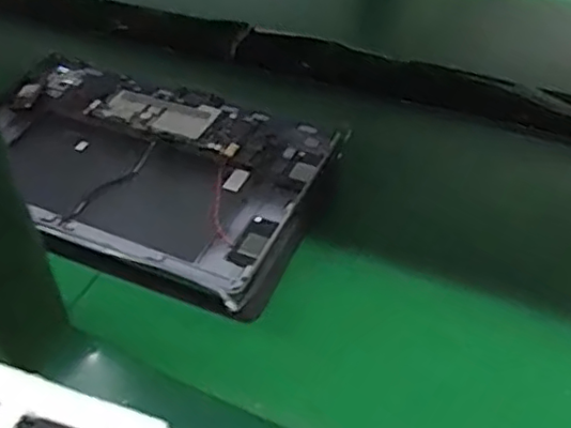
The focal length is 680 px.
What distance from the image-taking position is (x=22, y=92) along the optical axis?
0.52 meters

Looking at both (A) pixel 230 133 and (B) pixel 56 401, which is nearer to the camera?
(B) pixel 56 401

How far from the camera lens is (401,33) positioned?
2.799ft

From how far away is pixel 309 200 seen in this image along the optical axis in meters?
0.43

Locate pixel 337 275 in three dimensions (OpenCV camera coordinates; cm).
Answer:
(3.3, 4.1, 45.6)

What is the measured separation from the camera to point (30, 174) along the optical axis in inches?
17.25

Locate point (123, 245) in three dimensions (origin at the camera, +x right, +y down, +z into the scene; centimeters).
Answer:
(-9.7, 1.9, 39.4)

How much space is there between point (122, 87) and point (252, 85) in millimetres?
135

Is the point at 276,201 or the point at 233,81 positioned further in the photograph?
the point at 233,81

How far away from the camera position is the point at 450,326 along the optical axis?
47.5cm

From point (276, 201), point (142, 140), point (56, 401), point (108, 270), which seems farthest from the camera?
point (142, 140)

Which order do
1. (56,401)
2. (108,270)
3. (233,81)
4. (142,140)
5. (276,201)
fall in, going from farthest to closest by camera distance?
(233,81)
(142,140)
(276,201)
(108,270)
(56,401)

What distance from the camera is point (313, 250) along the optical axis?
448mm

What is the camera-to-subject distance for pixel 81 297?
40.5 centimetres

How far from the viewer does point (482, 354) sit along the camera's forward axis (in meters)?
0.47

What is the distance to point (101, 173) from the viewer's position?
0.45 meters

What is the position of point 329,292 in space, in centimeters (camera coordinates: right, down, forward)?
(2.8, 5.3, 45.6)

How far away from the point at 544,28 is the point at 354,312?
501 millimetres

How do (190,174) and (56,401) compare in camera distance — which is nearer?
(56,401)

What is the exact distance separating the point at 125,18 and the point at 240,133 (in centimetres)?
22.5

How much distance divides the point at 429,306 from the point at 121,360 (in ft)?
0.73

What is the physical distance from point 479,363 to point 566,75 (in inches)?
18.75

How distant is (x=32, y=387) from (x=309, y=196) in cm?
20.5
